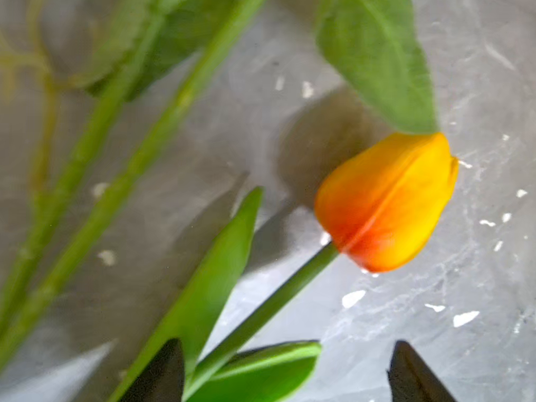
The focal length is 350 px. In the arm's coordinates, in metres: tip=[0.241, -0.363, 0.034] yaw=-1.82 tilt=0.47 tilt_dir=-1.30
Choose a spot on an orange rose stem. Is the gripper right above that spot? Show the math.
Orange rose stem: pixel (302, 278)
Spot straight below the gripper: (248, 300)
Error right in the picture ≈ 0.020 m
Error up in the picture ≈ 0.004 m
Picture right, in the arm's axes = (cos(yaw), sin(yaw)) = (cos(-1.82), sin(-1.82)) = (-0.247, -0.969)
Picture up, in the arm's axes = (-sin(yaw), cos(yaw)) = (0.969, -0.247)
Move = error right × picture right + error up × picture up = 0.020 × (-0.247, -0.969) + 0.004 × (0.969, -0.247) = (-0.001, -0.020) m
Goal = tip + move = (0.241, -0.363) + (-0.001, -0.020) = (0.240, -0.383) m
Distance to move = √((-0.001)² + (-0.020)²) = 0.02002 m
Lined up (within 0.02 m)? 0.02002 ≥ 0.02, so no
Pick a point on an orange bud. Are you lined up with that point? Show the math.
Orange bud: pixel (382, 199)
Spot straight below the gripper: (248, 300)
Error right in the picture ≈ 0.033 m
Error up in the picture ≈ 0.037 m
Picture right, in the arm's axes = (cos(yaw), sin(yaw)) = (cos(-1.82), sin(-1.82)) = (-0.247, -0.969)
Picture up, in the arm's axes = (-sin(yaw), cos(yaw)) = (0.969, -0.247)
Move = error right × picture right + error up × picture up = 0.033 × (-0.247, -0.969) + 0.037 × (0.969, -0.247) = (0.028, -0.041) m
Goal = tip + move = (0.241, -0.363) + (0.028, -0.041) = (0.269, -0.404) m
Distance to move = √(0.028² + (-0.041)²) = 0.050 m
Lined up (within 0.02 m)? 0.050 ≥ 0.02, so no
